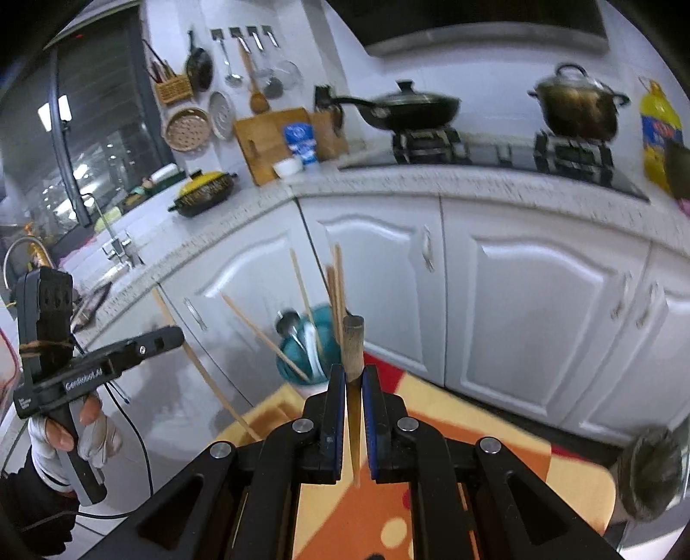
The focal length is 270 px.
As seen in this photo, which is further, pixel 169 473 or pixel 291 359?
pixel 169 473

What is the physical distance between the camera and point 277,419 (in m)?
0.409

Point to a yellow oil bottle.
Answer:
[660,126]

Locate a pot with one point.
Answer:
[578,104]

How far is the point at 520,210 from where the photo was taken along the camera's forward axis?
0.372m

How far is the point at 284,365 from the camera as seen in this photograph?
0.355m

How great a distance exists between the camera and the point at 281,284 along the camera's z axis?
0.799m

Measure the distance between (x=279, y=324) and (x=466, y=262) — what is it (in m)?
0.404

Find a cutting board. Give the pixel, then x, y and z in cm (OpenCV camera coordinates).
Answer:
[267, 137], at (-30.4, -63.5, 82.6)

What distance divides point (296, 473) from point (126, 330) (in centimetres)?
64.4

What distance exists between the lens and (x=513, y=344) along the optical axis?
0.557m

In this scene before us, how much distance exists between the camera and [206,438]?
701mm

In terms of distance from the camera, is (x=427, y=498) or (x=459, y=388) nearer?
(x=427, y=498)

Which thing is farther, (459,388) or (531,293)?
(459,388)

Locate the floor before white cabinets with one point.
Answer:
(655, 536)

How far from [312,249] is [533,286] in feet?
2.158

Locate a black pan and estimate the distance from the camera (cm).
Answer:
[409, 105], 52.0 cm

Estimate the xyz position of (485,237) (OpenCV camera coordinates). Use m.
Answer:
(0.269, -0.133, 0.458)

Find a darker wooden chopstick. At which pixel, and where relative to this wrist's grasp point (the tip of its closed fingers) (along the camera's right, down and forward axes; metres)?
(352, 344), offset (0.001, -0.020, -0.021)

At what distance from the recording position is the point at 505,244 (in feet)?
1.440

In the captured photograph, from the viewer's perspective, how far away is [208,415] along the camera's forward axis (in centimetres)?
69.4

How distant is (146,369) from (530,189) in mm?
903

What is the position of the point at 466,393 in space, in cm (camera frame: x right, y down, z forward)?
(39.7, 29.3, 78.7)
